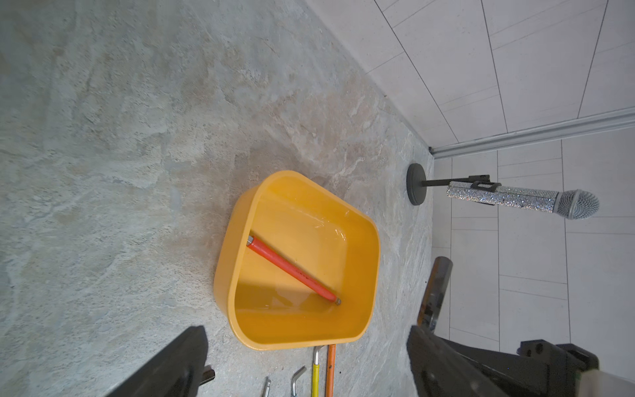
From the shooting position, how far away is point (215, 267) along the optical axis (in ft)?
0.763

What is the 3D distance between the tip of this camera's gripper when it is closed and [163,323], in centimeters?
17.3

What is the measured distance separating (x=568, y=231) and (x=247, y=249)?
785 mm

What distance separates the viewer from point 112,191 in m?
0.177

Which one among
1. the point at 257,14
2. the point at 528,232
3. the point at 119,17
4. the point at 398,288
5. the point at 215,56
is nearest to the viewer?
the point at 119,17

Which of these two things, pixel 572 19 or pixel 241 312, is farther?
pixel 572 19

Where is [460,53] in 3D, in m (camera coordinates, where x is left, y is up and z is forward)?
(-0.284, 0.272, 0.414)

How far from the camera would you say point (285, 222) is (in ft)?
0.973

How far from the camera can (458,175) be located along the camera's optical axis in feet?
2.390

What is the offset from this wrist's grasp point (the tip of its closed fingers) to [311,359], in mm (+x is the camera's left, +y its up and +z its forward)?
(-5, -161, 236)

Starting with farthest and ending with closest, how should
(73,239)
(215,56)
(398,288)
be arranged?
(398,288)
(215,56)
(73,239)

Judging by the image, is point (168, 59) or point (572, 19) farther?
point (572, 19)

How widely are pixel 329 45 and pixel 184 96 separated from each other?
27.5 centimetres

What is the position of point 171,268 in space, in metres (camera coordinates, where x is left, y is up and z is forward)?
(0.126, -0.051, 0.204)

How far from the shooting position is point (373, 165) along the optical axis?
47.3cm

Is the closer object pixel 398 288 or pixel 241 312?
pixel 241 312

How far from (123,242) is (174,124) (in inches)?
4.20

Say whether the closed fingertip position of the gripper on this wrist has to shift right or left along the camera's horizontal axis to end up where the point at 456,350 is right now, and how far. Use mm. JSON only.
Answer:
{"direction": "right", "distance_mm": 136}

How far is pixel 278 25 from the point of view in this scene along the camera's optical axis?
29.9 cm

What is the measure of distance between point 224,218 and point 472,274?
74.9 centimetres

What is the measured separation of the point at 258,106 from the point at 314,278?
234 mm

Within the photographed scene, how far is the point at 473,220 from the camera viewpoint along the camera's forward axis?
2.247ft

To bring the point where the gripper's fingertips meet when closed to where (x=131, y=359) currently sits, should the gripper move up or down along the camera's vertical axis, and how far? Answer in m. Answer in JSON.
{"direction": "down", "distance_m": 0.066}

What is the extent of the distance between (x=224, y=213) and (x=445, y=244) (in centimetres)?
73.4

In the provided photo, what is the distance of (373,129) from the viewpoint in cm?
47.7

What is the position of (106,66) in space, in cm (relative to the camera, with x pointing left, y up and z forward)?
(16.0, 10.6, 17.6)

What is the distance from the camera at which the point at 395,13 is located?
1.165 feet
